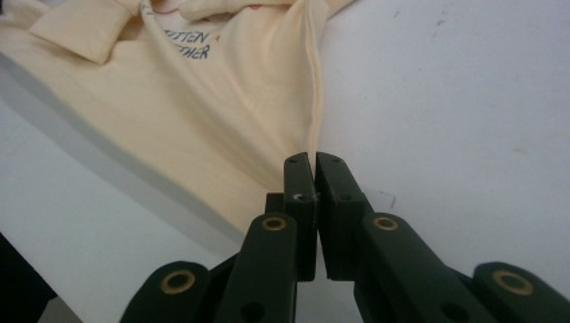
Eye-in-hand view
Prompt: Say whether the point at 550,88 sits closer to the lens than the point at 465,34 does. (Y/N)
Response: Y

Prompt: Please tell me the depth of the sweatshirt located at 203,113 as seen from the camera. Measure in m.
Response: 0.167 meters

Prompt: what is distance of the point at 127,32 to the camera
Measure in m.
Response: 0.248 meters

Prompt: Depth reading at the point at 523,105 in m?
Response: 0.123 meters

